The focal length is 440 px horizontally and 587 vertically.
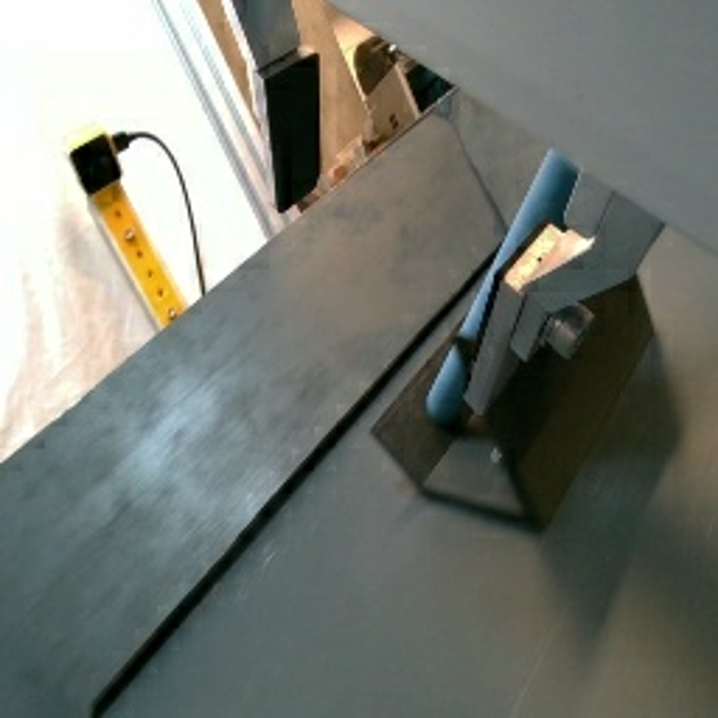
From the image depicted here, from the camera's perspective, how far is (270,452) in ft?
1.241

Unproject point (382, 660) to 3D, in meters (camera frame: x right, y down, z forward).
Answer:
(0.014, 0.096, 0.187)

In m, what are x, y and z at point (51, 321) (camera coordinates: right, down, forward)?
(-0.325, -0.033, 0.473)

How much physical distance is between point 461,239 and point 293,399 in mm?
243

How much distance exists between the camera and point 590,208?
9.3 cm

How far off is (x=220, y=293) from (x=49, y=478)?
20.4 centimetres

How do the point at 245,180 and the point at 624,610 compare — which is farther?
the point at 245,180

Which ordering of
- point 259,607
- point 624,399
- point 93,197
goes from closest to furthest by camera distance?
point 624,399, point 259,607, point 93,197

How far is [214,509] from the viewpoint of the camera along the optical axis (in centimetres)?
35.6

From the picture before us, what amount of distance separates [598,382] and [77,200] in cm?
54.5

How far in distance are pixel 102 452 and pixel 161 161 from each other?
29.5cm

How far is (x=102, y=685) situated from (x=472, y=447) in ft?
0.911

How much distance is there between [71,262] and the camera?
0.494 meters

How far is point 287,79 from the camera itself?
143 mm

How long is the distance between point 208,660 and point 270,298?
275mm

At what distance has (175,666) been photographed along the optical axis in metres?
0.286

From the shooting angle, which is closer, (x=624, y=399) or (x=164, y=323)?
(x=624, y=399)

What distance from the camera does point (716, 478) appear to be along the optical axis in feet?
0.507

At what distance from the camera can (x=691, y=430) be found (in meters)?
0.174

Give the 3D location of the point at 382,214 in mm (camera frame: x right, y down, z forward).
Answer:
(38, -133, 528)

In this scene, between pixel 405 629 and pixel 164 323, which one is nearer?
pixel 405 629

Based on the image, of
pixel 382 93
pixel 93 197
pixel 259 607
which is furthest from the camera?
pixel 382 93

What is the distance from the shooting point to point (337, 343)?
0.434 meters
